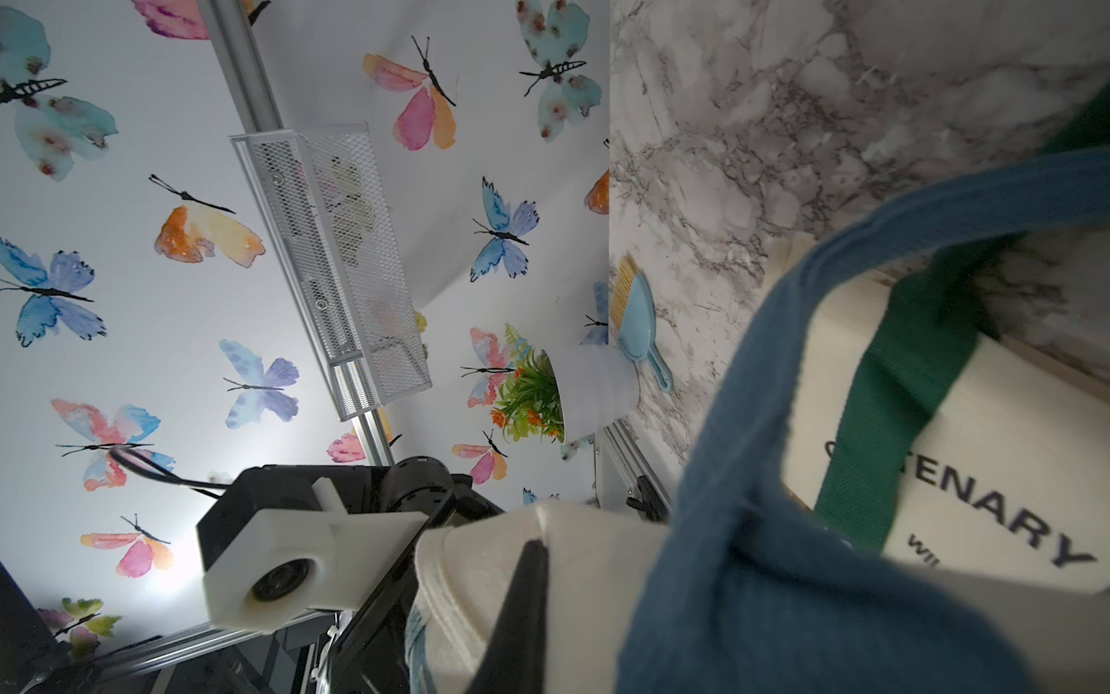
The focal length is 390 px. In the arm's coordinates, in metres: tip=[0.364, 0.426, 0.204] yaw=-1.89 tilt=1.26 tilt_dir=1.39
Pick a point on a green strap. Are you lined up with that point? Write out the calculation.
Green strap: at (934, 319)
Going straight down, the gripper lands at: (1062, 395)
Offset right in the image ≈ -0.043 m
Offset up in the image ≈ 0.009 m
Image right, in the arm's axes = (cos(yaw), sin(yaw)) = (cos(-1.89), sin(-1.89)) = (-0.314, -0.949)
Image up, in the arm's axes = (-sin(yaw), cos(yaw)) = (0.949, -0.314)
Move = offset right × image right + offset up × image up = -0.043 × (-0.314, -0.949) + 0.009 × (0.949, -0.314) = (0.022, 0.038) m
Target = tip + move = (0.364, 0.426) + (0.022, 0.038) = (0.386, 0.464) m
Distance to move = √(0.022² + 0.038²) = 0.044 m
Lined up (within 0.02 m)? 0.044 ≥ 0.02, so no
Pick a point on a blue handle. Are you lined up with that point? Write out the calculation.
Blue handle: at (657, 362)
Going straight down, the gripper lands at: (1062, 395)
Offset right in the image ≈ -0.265 m
Offset up in the image ≈ -0.173 m (measured parallel to the ground, though from here the point appears above the landing spot)
Image right, in the arm's axes = (cos(yaw), sin(yaw)) = (cos(-1.89), sin(-1.89)) = (-0.314, -0.949)
Image up, in the arm's axes = (-sin(yaw), cos(yaw)) = (0.949, -0.314)
Move = offset right × image right + offset up × image up = -0.265 × (-0.314, -0.949) + (-0.173) × (0.949, -0.314) = (-0.081, 0.306) m
Target = tip + move = (0.364, 0.426) + (-0.081, 0.306) = (0.283, 0.732) m
Distance to move = √((-0.081)² + 0.306²) = 0.317 m
Lined up (within 0.02 m)? 0.317 ≥ 0.02, so no
